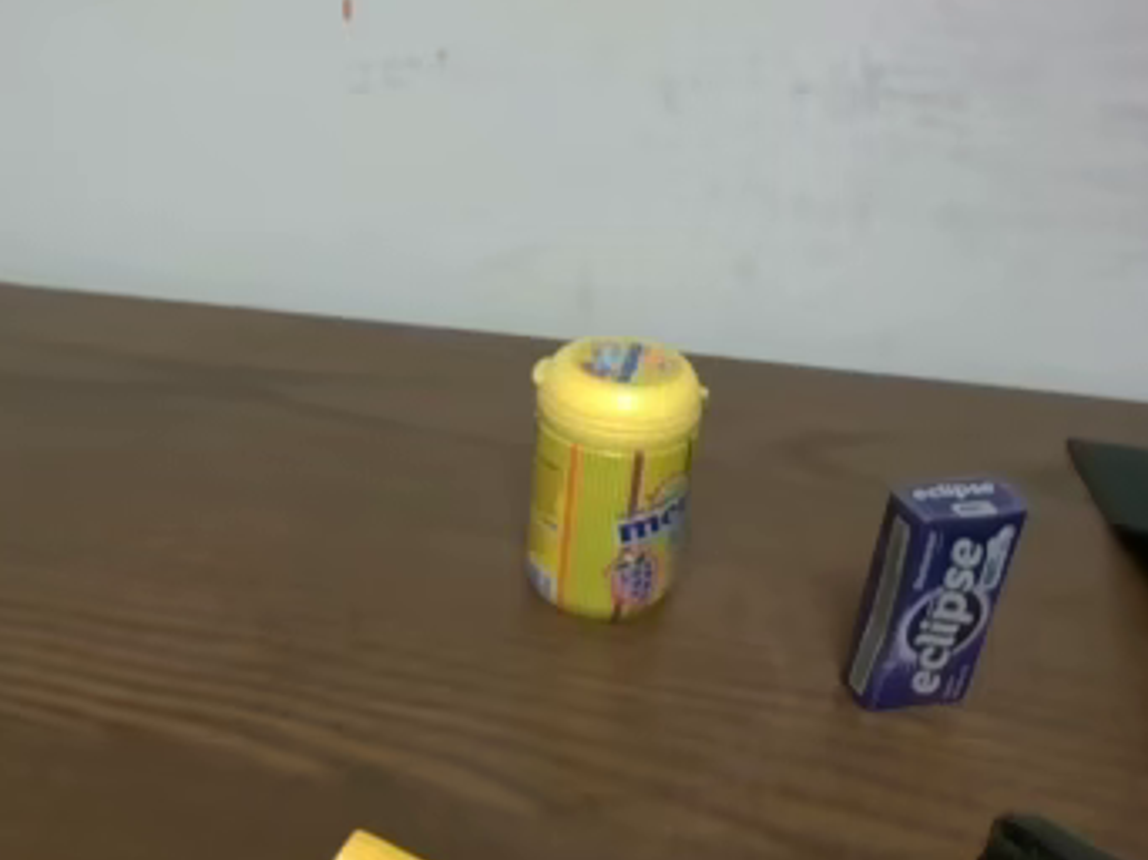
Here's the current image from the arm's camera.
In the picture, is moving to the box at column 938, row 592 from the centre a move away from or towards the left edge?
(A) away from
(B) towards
A
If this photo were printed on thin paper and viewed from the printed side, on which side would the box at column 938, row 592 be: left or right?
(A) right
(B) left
A
